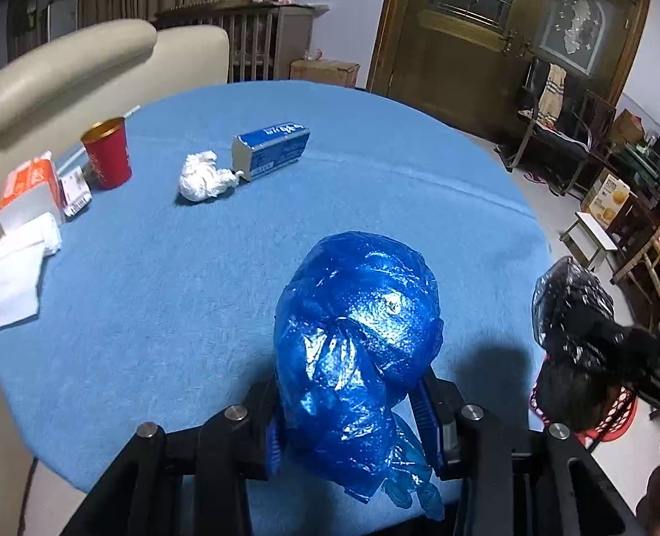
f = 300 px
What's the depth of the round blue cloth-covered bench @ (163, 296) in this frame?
9.1 in
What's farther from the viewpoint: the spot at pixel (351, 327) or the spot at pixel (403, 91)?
the spot at pixel (403, 91)
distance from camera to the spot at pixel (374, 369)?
3.2 in
